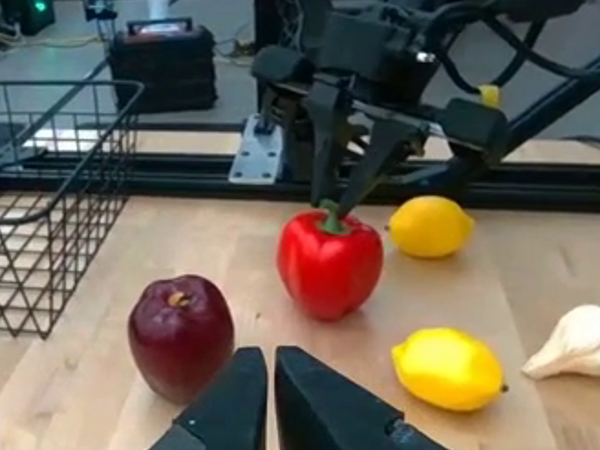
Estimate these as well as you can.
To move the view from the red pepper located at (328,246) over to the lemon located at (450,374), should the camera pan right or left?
right
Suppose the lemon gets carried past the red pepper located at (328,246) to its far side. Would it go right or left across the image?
left
